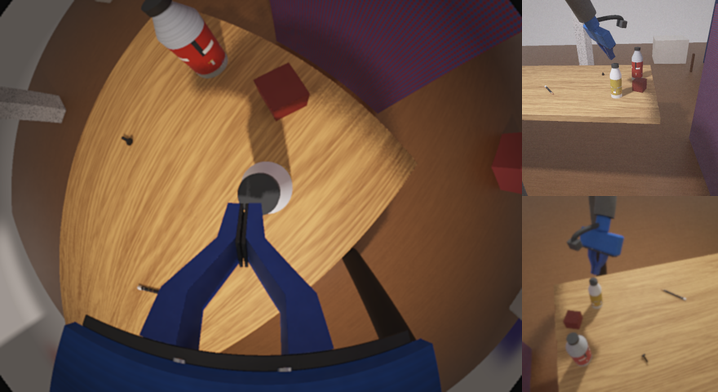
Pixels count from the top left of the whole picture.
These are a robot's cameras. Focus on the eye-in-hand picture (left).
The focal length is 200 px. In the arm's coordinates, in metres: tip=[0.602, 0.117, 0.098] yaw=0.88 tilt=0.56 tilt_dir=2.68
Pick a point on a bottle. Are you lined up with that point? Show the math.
Bottle: pixel (266, 186)
Spot straight below the gripper: (254, 207)
Offset right in the image ≈ 0.009 m
Offset up in the image ≈ 0.015 m
Image right, in the arm's axes = (cos(yaw), sin(yaw)) = (cos(0.88), sin(0.88)) = (0.637, 0.771)
Image up, in the arm's axes = (-sin(yaw), cos(yaw)) = (-0.771, 0.637)
Move = offset right * image right + offset up * image up = 0.009 * (0.637, 0.771) + 0.015 * (-0.771, 0.637) = (-0.006, 0.016) m
New position = tip + move = (0.602, 0.117) + (-0.006, 0.016) = (0.596, 0.133) m
Distance to move = sqrt((-0.006)^2 + 0.016^2) = 0.017 m
Lined up (within 0.02 m)? 0.017 < 0.02, so yes
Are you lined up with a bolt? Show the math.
Bolt: pixel (129, 140)
Spot straight below the gripper: (254, 207)
Offset right in the image ≈ -0.256 m
Offset up in the image ≈ 0.084 m
Image right, in the arm's axes = (cos(yaw), sin(yaw)) = (cos(0.88), sin(0.88)) = (0.637, 0.771)
Image up, in the arm's axes = (-sin(yaw), cos(yaw)) = (-0.771, 0.637)
Move = offset right * image right + offset up * image up = -0.256 * (0.637, 0.771) + 0.084 * (-0.771, 0.637) = (-0.228, -0.144) m
New position = tip + move = (0.602, 0.117) + (-0.228, -0.144) = (0.374, -0.027) m
Distance to move = sqrt((-0.228)^2 + (-0.144)^2) = 0.270 m
Lined up (within 0.02 m)? 0.270 >= 0.02, so no
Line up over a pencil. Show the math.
Pencil: pixel (147, 289)
Spot straight below the gripper: (254, 207)
Offset right in the image ≈ -0.261 m
Offset up in the image ≈ -0.221 m
Image right, in the arm's axes = (cos(yaw), sin(yaw)) = (cos(0.88), sin(0.88)) = (0.637, 0.771)
Image up, in the arm's axes = (-sin(yaw), cos(yaw)) = (-0.771, 0.637)
Move = offset right * image right + offset up * image up = -0.261 * (0.637, 0.771) + (-0.221) * (-0.771, 0.637) = (0.004, -0.342) m
New position = tip + move = (0.602, 0.117) + (0.004, -0.342) = (0.606, -0.225) m
Distance to move = sqrt(0.004^2 + (-0.342)^2) = 0.342 m
Lined up before moving (within 0.02 m)? 0.342 >= 0.02, so no
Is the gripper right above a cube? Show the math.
Cube: pixel (282, 90)
Spot straight below the gripper: (254, 207)
Offset right in the image ≈ 0.017 m
Offset up in the image ≈ 0.119 m
Image right, in the arm's axes = (cos(yaw), sin(yaw)) = (cos(0.88), sin(0.88)) = (0.637, 0.771)
Image up, in the arm's axes = (-sin(yaw), cos(yaw)) = (-0.771, 0.637)
Move = offset right * image right + offset up * image up = 0.017 * (0.637, 0.771) + 0.119 * (-0.771, 0.637) = (-0.081, 0.089) m
New position = tip + move = (0.602, 0.117) + (-0.081, 0.089) = (0.521, 0.206) m
Distance to move = sqrt((-0.081)^2 + 0.089^2) = 0.120 m
Lined up (within 0.02 m)? 0.120 >= 0.02, so no
